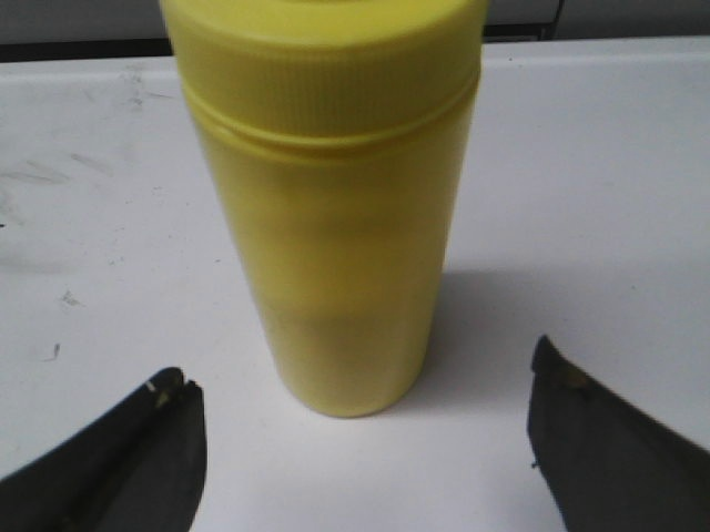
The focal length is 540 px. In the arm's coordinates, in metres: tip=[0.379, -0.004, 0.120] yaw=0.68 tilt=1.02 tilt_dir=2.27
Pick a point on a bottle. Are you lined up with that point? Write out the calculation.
Bottle: at (328, 105)
Where the gripper would land if lowered vertically: (377, 514)
Error right in the picture ~ -0.003 m
Error up in the picture ~ 0.030 m
Picture right, in the arm's axes = (cos(yaw), sin(yaw)) = (cos(0.68), sin(0.68)) = (0.778, 0.629)
Picture up, in the arm's axes = (-sin(yaw), cos(yaw)) = (-0.629, 0.778)
Move = error right * picture right + error up * picture up = -0.003 * (0.778, 0.629) + 0.030 * (-0.629, 0.778) = (-0.021, 0.021) m
Goal = tip + move = (0.379, -0.004) + (-0.021, 0.021) = (0.358, 0.017) m
Length of the move = sqrt((-0.021)**2 + 0.021**2) = 0.030 m
Lined up (within 0.02 m)? 0.030 >= 0.02, so no
